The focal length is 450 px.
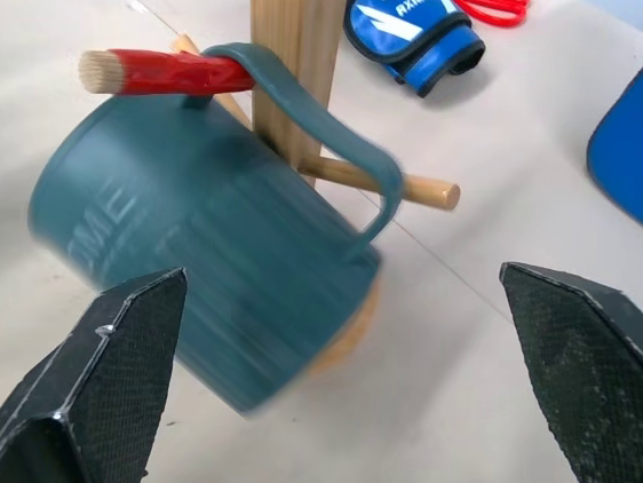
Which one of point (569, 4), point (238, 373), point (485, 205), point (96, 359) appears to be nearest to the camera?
point (96, 359)

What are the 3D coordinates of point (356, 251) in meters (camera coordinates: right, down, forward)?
(0.012, 0.003, 0.157)

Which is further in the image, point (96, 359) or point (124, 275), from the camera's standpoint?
point (124, 275)

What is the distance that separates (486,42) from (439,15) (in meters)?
0.091

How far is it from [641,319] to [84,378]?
81 mm

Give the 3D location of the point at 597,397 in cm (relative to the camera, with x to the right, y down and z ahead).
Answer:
(4.3, 2.4, 7.2)

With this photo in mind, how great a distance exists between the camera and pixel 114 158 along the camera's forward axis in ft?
0.428

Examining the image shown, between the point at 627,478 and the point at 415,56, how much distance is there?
341 millimetres

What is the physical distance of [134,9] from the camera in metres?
0.381

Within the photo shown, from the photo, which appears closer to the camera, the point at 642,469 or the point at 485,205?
the point at 642,469

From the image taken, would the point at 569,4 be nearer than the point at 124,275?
No

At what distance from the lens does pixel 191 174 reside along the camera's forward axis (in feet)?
0.439

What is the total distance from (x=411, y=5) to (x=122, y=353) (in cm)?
36.3

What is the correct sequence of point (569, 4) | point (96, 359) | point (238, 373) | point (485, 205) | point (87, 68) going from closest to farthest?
point (96, 359)
point (87, 68)
point (238, 373)
point (485, 205)
point (569, 4)

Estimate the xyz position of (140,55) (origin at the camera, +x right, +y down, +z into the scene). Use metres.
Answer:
(-0.045, -0.046, 0.108)

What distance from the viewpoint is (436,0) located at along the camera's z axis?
0.355 metres

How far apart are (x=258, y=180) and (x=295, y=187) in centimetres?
1.6

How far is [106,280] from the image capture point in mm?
136

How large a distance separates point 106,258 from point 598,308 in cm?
12.3

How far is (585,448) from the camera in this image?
7.6 cm

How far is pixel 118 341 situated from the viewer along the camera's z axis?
0.221 feet

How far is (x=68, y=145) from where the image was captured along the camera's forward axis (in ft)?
0.427

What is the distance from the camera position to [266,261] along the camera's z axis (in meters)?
0.138
